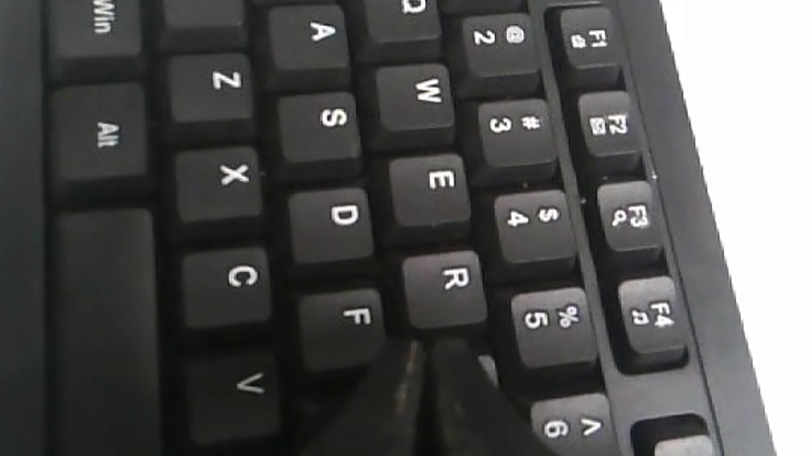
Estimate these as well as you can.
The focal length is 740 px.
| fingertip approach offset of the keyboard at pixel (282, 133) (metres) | 0.03 |
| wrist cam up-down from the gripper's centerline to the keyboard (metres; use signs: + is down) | -0.04 |
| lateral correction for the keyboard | left |
